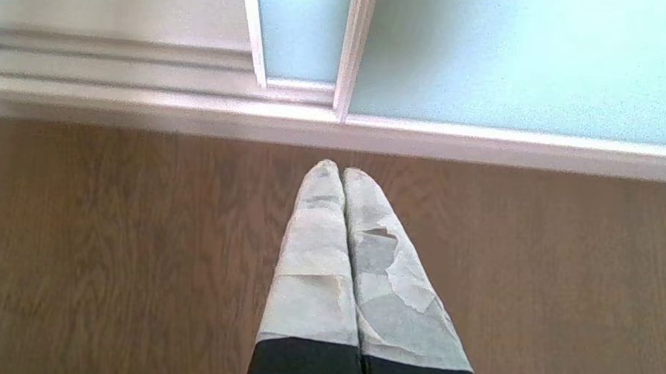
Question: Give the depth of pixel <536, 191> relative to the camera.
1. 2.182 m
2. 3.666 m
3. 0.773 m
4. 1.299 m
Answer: 3

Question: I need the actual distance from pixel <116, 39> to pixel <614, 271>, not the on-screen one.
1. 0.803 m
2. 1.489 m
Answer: 1

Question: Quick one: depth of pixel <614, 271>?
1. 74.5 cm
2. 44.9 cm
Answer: 1

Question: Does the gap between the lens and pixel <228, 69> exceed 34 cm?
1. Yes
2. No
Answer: 1

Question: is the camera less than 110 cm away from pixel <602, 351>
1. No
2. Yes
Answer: 2

